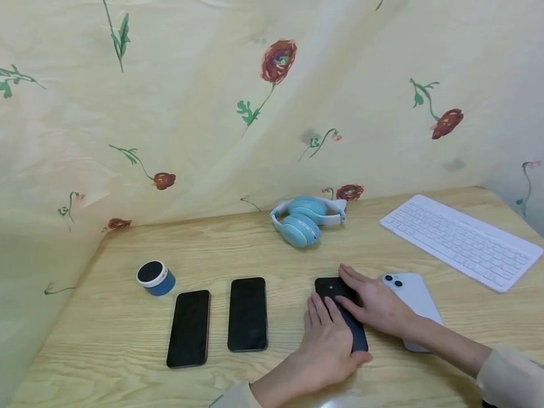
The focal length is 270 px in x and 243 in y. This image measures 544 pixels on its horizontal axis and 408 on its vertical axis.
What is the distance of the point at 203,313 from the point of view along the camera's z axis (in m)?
0.514

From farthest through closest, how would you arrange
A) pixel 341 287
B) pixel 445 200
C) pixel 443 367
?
pixel 445 200
pixel 341 287
pixel 443 367

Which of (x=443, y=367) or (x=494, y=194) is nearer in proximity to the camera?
(x=443, y=367)

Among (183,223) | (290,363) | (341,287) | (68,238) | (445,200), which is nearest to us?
(290,363)

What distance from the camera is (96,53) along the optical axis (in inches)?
15.81

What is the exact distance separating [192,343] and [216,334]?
0.148 feet

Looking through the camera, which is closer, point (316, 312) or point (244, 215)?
point (316, 312)

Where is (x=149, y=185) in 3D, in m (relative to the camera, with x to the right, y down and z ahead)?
(-0.295, -0.049, 0.629)

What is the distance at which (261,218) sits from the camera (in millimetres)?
704

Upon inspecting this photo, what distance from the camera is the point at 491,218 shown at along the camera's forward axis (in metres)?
0.588

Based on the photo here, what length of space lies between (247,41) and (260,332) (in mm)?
531

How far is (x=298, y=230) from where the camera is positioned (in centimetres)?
56.6

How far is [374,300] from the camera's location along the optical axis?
16.94 inches

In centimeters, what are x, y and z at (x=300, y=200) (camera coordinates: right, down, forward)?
(6.6, -0.8, 63.7)

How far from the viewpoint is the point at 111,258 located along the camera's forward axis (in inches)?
25.90

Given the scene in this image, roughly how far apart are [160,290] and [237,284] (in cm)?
16.7

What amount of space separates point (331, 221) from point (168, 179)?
0.381m

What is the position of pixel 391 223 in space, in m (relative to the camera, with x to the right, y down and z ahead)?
(0.267, 0.049, 0.619)

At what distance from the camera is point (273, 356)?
0.448m

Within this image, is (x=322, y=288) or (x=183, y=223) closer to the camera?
(x=322, y=288)

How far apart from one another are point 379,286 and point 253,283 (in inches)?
9.13

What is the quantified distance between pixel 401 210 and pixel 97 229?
75.3 cm

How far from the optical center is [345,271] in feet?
1.719
